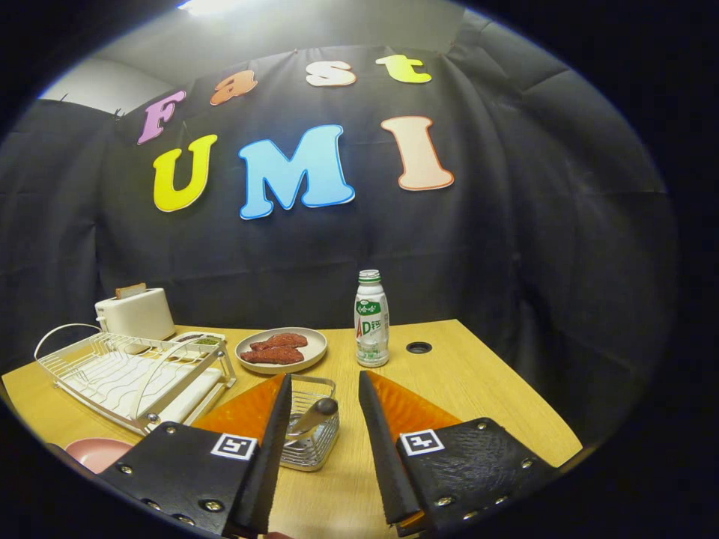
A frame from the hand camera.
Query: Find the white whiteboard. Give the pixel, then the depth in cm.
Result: not visible
Query: is there a dish rack here
Yes or no?
Result: yes
Query: Find the distance between point (312, 373) and the camera. [cm] Just the number.
Result: 40.6
Query: Camera-to-point (535, 295) range in cm? Just the number.
Result: 57.3
